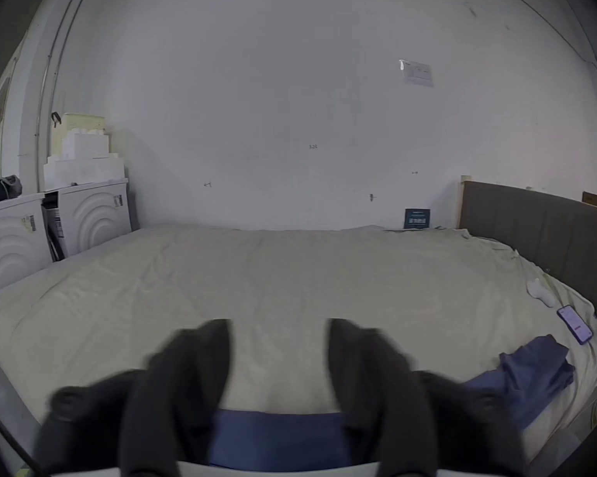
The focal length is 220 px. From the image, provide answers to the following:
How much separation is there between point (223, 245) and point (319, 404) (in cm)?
77.0

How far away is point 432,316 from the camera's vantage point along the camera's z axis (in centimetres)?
44.1

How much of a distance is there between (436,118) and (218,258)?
141.5 centimetres

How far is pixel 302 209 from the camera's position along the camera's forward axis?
4.083ft

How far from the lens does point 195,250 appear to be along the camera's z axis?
0.833m

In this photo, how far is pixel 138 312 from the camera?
422 mm

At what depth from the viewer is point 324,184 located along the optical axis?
120.1 cm

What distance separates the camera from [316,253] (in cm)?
84.3

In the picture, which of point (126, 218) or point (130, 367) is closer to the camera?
point (130, 367)

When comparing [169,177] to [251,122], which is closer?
[251,122]

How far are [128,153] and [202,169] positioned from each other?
679 mm

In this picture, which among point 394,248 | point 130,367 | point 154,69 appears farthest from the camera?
point 154,69

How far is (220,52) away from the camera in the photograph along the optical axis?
97.6 cm

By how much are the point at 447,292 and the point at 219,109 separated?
4.591 ft

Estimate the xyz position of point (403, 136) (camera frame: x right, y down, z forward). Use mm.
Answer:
(620, -578, 1092)

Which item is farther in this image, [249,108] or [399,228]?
[399,228]

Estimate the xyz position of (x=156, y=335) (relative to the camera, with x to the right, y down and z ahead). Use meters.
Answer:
(-0.292, 0.209, 0.367)

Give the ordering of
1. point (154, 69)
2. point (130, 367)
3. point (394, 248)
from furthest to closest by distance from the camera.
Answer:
point (154, 69)
point (394, 248)
point (130, 367)

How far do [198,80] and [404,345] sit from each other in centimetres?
160.2

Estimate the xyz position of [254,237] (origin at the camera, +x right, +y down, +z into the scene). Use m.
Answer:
(-0.208, -0.006, 1.036)

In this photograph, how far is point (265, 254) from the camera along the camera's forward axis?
81.8cm

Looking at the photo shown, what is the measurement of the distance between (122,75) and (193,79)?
0.753 meters

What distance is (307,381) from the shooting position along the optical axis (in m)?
0.310
